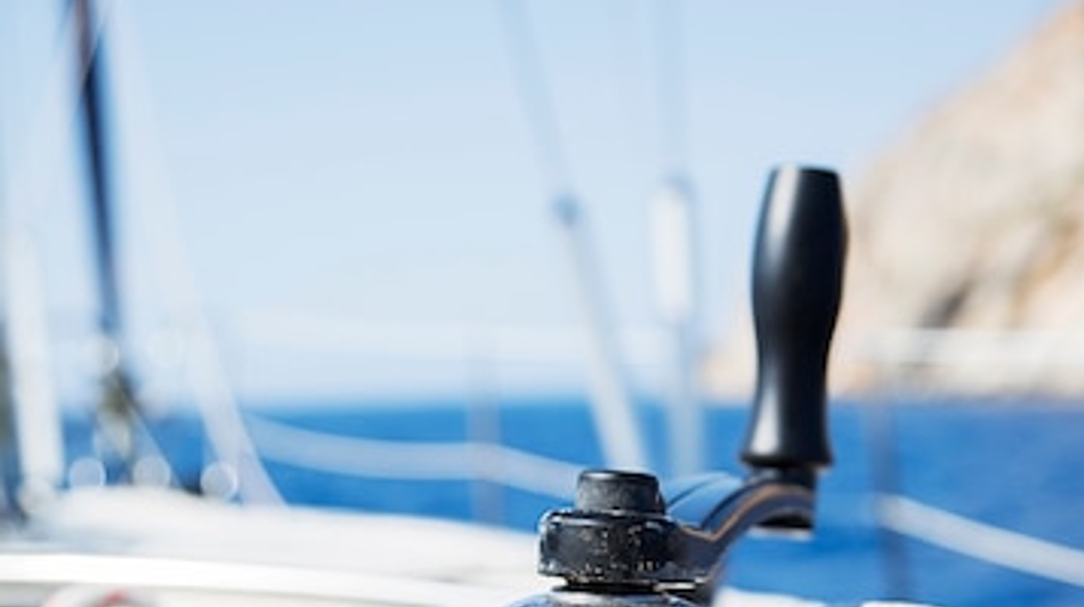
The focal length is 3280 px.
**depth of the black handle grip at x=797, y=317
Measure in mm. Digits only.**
1200

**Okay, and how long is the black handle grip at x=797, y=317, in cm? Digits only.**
11.0

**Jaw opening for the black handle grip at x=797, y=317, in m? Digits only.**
0.030

